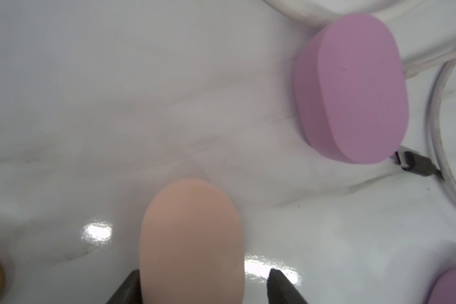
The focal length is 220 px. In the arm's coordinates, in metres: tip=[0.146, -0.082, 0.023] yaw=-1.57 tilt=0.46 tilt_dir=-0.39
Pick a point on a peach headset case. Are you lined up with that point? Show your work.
Peach headset case: pixel (192, 266)
Where the gripper would land: (207, 283)
Offset right in the image ≈ -0.007 m
Offset up in the image ≈ 0.013 m
Image right, in the arm's axes = (cos(yaw), sin(yaw)) = (cos(-1.57), sin(-1.57)) = (0.001, -1.000)
Image up, in the arm's axes = (-sin(yaw), cos(yaw)) = (1.000, 0.001)
Move = offset right × image right + offset up × image up = -0.007 × (0.001, -1.000) + 0.013 × (1.000, 0.001) = (0.013, 0.007) m
Target = tip + move = (0.146, -0.082) + (0.013, 0.007) = (0.159, -0.075) m
Distance to move = √(0.013² + 0.007²) = 0.015 m
Lined up (within 0.02 m)? 0.015 < 0.02, so yes
